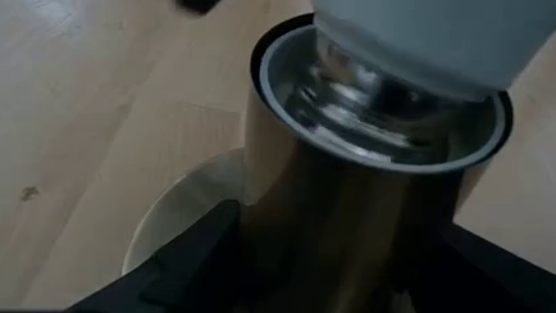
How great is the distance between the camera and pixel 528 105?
0.218 metres

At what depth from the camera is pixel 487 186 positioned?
16.9 centimetres

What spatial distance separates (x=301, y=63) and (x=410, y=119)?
2.1 cm

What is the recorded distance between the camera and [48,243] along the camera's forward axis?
124 mm

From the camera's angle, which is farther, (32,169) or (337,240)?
(32,169)

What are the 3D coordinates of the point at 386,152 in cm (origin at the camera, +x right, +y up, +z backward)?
(1.7, 0.1, -6.4)

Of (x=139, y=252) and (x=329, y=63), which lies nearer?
(x=329, y=63)

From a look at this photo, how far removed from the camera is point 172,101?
17.7cm

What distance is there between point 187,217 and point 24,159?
69 millimetres

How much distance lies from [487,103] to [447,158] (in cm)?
1.1

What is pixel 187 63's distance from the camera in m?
0.198

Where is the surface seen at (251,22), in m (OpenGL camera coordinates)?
(-0.015, 0.076, -0.234)

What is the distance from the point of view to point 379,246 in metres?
0.072

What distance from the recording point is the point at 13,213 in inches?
5.09

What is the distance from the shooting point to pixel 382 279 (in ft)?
0.266

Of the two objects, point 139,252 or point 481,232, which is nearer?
point 139,252

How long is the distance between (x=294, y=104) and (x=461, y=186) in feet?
0.097

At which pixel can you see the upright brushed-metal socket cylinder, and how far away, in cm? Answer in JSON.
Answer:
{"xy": [349, 243], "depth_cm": 7.1}
